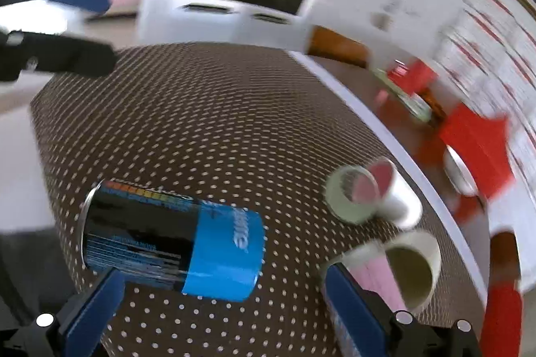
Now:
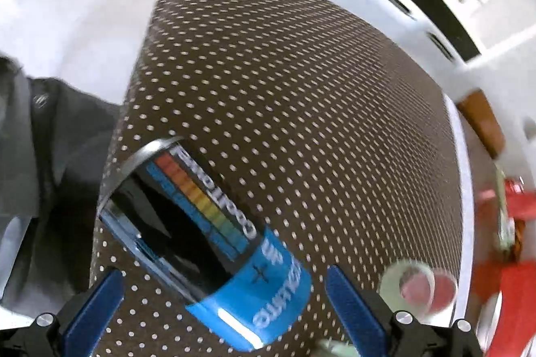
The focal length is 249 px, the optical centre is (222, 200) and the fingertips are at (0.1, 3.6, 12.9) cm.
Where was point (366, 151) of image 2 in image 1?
[246, 129]
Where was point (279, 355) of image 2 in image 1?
[274, 288]
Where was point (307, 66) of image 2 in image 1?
[167, 102]
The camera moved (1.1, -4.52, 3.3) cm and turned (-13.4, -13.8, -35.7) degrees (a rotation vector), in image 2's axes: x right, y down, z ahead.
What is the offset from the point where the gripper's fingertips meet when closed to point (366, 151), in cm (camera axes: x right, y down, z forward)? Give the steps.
Same point in image 1: (246, 129)
Lens distortion: too large to triangulate
Estimated depth ~ 22.6 cm
Right of the camera ~ 15.1 cm
Down from the camera ~ -5.2 cm
Offset = (right, down, depth) - fingertips = (15.1, -5.2, 22.6) - (0.1, 3.6, 12.9) = (15.0, -8.8, 9.7) cm
If I closed now, would that point be between the fingertips? no
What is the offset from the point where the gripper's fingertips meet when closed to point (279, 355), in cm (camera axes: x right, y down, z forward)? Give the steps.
Same point in image 1: (274, 288)
Lens distortion: too large to triangulate
Estimated depth ~ 16.6 cm
Right of the camera ~ 4.5 cm
Down from the camera ~ 12.3 cm
Offset = (right, down, depth) - fingertips = (4.5, 12.3, 16.6) - (0.1, 3.6, 12.9) = (4.4, 8.7, 3.7) cm
If I closed now, would that point be between the fingertips? no
